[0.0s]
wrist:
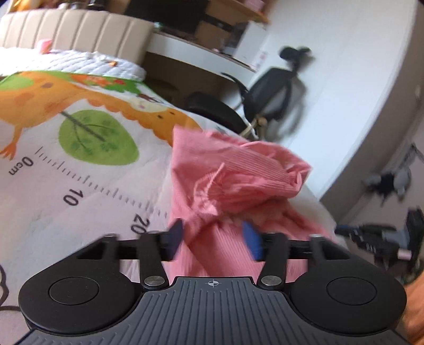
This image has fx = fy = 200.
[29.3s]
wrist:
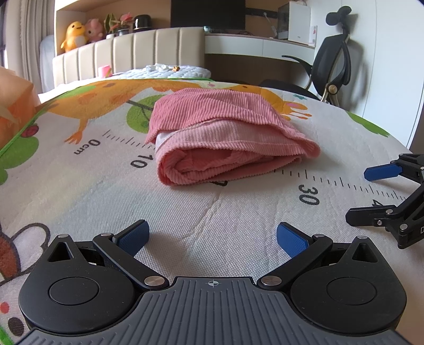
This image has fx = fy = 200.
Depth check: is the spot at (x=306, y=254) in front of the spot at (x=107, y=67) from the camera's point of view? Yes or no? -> Yes.
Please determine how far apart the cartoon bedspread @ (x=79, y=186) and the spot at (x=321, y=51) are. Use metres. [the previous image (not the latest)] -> I get 1.390 m.
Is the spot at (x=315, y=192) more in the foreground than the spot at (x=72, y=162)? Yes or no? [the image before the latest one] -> No.
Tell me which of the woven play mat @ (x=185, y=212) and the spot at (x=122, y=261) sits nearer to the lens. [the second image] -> The spot at (x=122, y=261) is closer.
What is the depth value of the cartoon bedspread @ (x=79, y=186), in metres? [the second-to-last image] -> The depth is 0.231 m.
